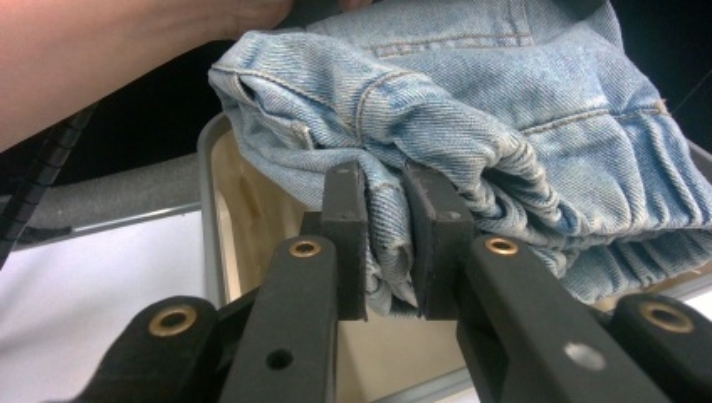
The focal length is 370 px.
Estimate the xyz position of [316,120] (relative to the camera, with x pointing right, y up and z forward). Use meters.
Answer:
(-0.012, 0.025, 0.111)

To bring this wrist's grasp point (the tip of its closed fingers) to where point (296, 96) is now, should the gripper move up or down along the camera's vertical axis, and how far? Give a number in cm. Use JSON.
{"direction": "up", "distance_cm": 3.9}

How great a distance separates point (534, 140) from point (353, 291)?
8.2 centimetres

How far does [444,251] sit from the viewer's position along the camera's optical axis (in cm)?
8.0

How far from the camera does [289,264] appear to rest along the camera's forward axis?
68mm

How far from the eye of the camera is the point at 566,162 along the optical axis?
119 mm

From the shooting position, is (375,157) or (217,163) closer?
(375,157)

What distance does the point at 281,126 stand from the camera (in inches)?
4.38

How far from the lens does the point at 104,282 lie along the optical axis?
0.812 feet

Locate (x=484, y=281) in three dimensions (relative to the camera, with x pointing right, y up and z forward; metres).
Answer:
(0.024, -0.015, 0.067)

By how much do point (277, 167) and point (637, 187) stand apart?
0.378ft

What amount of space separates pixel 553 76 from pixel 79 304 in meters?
0.29

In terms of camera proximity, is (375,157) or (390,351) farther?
(390,351)

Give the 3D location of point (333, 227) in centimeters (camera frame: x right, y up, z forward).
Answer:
(-0.5, -0.6, 7.8)

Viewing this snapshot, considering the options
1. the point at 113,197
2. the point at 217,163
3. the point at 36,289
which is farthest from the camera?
the point at 113,197

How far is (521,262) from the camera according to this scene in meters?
0.07

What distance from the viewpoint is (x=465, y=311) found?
79 mm

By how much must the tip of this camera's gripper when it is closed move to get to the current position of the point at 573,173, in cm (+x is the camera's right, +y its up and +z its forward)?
(6.2, 1.5, 0.5)

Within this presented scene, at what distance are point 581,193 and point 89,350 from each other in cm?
27.0

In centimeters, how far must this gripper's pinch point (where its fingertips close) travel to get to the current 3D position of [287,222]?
15.0

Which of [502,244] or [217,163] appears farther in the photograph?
[217,163]

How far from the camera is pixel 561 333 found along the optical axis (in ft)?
0.17

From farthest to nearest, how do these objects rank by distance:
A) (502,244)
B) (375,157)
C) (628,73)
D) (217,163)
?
(217,163) → (628,73) → (375,157) → (502,244)

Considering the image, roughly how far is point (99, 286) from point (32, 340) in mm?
43

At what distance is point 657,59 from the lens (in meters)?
1.02

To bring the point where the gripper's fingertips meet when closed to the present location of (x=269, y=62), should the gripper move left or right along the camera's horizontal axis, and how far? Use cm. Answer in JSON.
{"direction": "left", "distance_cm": 3.6}
